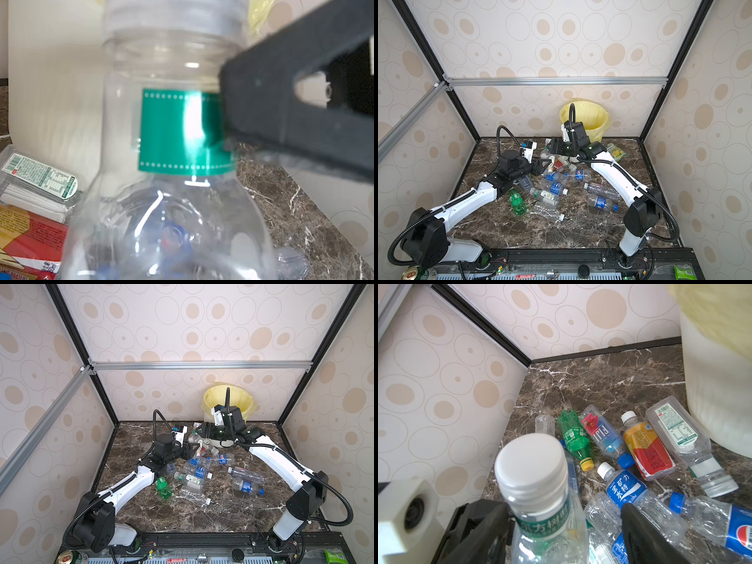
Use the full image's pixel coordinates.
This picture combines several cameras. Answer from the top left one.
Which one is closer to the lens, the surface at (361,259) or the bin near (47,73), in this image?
bin near (47,73)
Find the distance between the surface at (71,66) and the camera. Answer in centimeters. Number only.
25.3
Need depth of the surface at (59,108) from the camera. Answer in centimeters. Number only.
28.6
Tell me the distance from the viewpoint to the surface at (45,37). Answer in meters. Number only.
0.247
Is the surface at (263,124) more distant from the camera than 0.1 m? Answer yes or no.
No.
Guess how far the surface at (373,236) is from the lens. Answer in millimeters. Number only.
660
